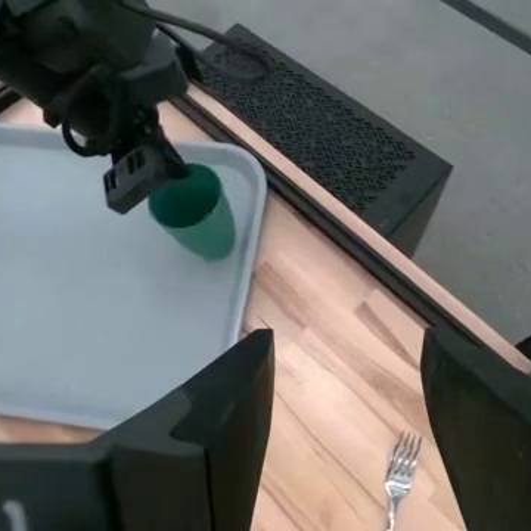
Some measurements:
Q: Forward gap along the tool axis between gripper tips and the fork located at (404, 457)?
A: 29 cm
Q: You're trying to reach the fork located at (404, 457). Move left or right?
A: Right
